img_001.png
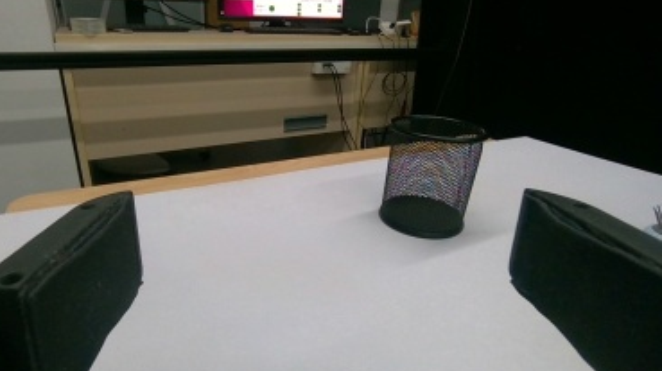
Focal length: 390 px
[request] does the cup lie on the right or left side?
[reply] Right.
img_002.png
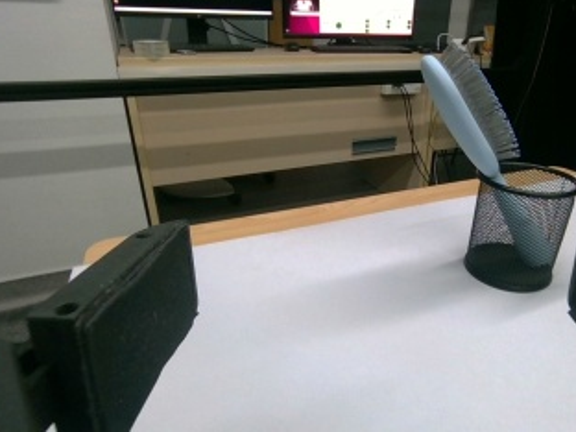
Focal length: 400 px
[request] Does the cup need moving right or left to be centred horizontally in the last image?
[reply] Left.
